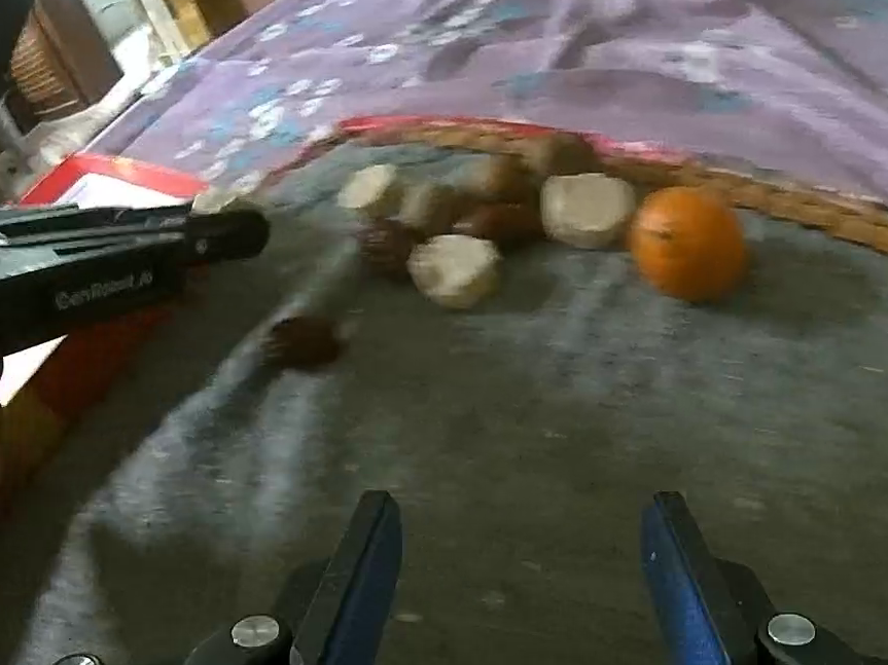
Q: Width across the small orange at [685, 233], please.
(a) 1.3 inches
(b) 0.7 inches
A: (a) 1.3 inches
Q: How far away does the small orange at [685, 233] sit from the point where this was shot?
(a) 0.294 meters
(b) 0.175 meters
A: (b) 0.175 meters
